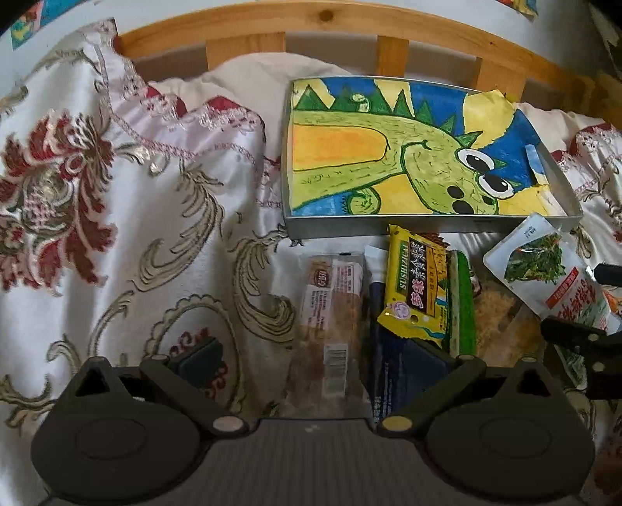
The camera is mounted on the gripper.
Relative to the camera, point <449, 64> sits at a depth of 14.2 in.
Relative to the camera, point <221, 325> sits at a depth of 5.9 in.
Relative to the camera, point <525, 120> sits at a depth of 12.0 in.
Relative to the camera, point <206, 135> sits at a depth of 9.9 in.
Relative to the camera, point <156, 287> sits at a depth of 5.9 in.
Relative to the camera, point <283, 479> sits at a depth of 1.7 in.
